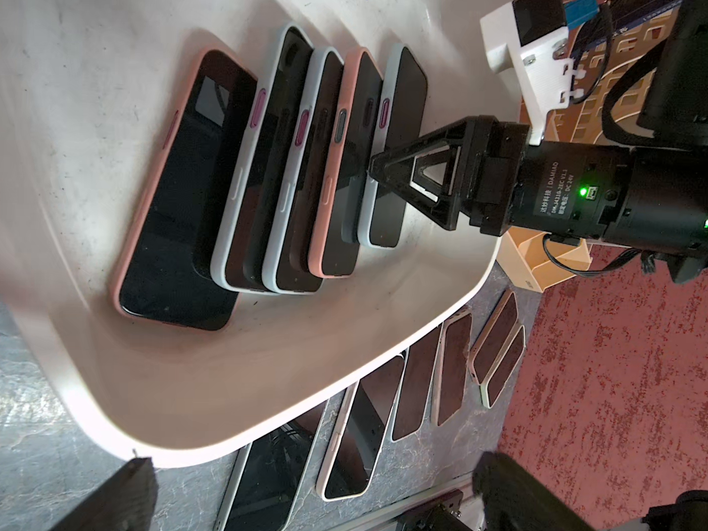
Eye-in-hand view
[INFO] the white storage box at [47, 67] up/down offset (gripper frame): 98 mm up.
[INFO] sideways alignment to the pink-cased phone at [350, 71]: 22 mm right.
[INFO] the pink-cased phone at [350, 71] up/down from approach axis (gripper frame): 102 mm up.
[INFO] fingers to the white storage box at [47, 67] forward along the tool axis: 114 mm.
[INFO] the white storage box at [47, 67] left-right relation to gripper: Left.
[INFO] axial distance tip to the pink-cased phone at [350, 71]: 211 mm.
